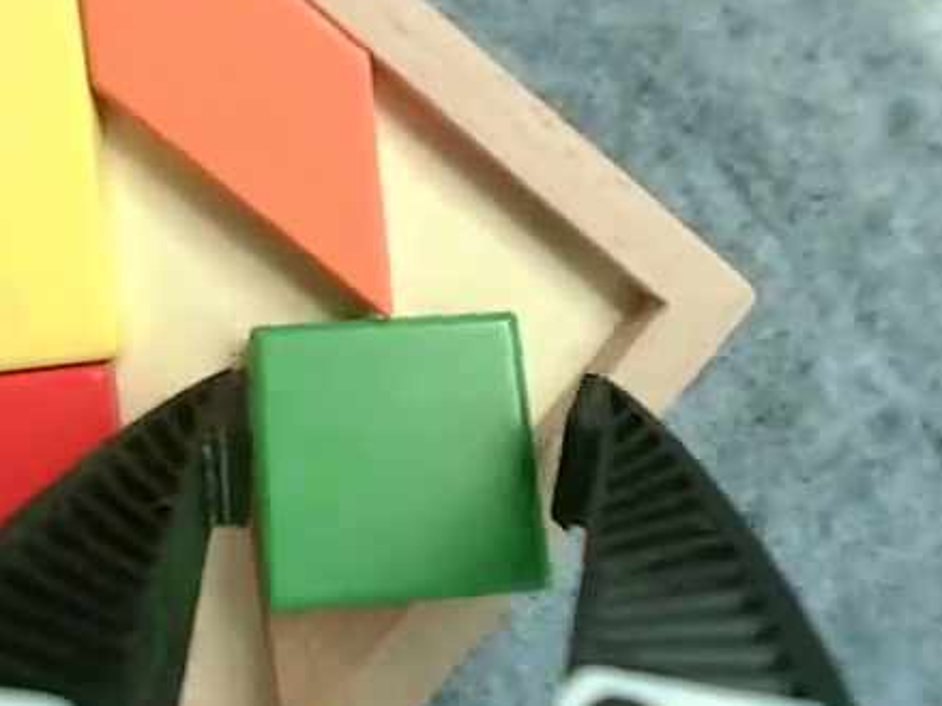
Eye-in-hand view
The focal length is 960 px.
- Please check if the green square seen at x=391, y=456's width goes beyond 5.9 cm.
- no
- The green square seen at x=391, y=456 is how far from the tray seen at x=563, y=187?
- approx. 4.2 cm
